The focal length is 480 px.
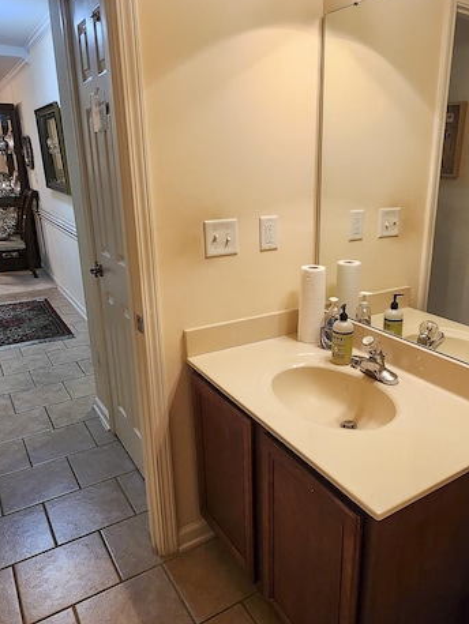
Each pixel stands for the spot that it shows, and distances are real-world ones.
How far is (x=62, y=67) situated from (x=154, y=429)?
1.86 metres

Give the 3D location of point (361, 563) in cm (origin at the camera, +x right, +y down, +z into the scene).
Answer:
(29, 55, 103)

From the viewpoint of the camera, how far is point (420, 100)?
1.42 meters

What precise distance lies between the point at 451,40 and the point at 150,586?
2.02 m

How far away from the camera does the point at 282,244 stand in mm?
1778

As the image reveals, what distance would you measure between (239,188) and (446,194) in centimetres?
67

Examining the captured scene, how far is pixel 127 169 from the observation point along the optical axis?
149cm

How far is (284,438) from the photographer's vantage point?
3.94ft

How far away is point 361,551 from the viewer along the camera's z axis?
1020 millimetres

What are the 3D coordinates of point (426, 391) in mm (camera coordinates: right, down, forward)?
(577, 238, 1367)

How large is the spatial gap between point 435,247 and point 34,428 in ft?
7.80

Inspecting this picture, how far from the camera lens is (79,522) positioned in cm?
212

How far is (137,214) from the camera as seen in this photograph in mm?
1520

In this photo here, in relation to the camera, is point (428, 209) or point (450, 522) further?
point (428, 209)

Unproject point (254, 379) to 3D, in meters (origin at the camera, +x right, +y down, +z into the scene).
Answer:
(0.07, 0.21, 1.52)

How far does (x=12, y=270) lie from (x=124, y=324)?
4.58 m

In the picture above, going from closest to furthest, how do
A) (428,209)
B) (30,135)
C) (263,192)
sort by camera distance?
(428,209)
(263,192)
(30,135)

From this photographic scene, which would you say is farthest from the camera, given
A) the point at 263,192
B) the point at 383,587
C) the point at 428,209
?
the point at 263,192

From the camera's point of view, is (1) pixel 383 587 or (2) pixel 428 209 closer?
(1) pixel 383 587

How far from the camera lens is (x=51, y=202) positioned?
17.3 ft

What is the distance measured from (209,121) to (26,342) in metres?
3.10

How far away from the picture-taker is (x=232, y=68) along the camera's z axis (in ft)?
5.03

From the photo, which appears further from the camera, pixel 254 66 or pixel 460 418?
pixel 254 66
